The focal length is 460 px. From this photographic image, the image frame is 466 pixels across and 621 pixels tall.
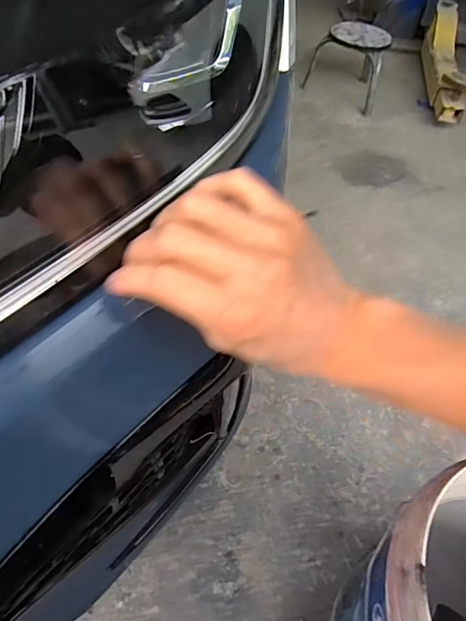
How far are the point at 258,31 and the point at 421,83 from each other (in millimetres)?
1699

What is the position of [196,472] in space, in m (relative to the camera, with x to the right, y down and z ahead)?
(-0.042, 0.189, 0.536)

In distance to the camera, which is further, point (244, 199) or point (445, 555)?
point (445, 555)

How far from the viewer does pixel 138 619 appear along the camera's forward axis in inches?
26.04

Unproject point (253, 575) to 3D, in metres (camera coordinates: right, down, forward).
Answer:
(0.031, 0.408, 0.706)

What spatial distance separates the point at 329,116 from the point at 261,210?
4.917 ft

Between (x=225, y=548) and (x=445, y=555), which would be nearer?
(x=445, y=555)

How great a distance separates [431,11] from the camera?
72.63 inches

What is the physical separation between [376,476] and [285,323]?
705 mm

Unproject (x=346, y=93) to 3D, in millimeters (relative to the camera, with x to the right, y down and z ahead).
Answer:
(418, -803, 1695)

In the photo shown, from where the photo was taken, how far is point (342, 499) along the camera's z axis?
0.797 m

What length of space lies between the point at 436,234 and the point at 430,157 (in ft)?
1.446

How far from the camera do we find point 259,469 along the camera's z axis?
815 mm

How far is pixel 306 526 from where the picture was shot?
76.1cm

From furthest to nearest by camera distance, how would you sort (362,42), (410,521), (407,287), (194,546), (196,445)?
(362,42), (407,287), (194,546), (196,445), (410,521)

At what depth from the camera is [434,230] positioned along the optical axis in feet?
4.006

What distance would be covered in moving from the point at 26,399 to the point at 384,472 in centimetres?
74.4

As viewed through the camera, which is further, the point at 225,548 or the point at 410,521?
the point at 225,548

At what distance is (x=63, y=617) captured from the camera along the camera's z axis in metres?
0.446

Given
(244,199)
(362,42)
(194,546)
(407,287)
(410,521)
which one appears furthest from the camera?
(362,42)

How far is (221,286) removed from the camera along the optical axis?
218mm

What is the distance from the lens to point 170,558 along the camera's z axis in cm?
71.4

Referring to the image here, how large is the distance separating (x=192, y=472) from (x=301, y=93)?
4.917 feet
